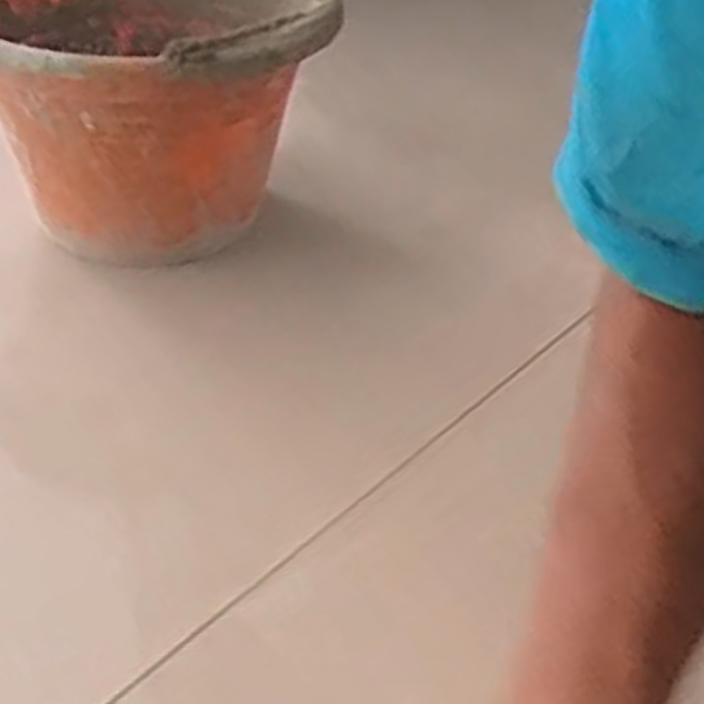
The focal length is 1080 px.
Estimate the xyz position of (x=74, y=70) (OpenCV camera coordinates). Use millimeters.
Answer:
(-146, -149, 568)

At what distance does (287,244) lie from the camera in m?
0.765

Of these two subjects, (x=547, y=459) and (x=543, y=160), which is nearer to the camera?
(x=547, y=459)

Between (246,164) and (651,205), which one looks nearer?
(651,205)

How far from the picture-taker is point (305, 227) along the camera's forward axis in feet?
2.501

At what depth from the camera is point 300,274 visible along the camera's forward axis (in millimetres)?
787

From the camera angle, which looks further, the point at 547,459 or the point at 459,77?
the point at 459,77

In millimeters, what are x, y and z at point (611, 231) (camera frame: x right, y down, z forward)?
(84, -39, 344)

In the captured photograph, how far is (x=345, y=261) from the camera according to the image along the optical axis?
0.798 meters

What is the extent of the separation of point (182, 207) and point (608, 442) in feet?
1.304

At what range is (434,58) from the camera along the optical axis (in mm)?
767

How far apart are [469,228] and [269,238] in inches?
6.53

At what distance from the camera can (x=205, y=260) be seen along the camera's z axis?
737mm

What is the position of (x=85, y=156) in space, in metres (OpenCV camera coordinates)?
(-0.154, -0.113, 0.623)

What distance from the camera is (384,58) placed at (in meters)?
0.740

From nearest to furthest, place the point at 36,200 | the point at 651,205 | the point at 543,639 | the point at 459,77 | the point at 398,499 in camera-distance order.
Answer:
the point at 651,205 → the point at 543,639 → the point at 398,499 → the point at 36,200 → the point at 459,77

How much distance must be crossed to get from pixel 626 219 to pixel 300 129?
1.354 ft

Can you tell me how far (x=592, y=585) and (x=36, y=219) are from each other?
440mm

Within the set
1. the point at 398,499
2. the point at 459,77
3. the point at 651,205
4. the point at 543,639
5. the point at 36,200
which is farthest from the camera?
the point at 459,77

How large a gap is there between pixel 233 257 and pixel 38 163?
0.169 metres

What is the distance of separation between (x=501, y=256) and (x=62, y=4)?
0.372 metres

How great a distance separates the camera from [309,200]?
0.753 meters

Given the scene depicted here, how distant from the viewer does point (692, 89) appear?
0.274 metres
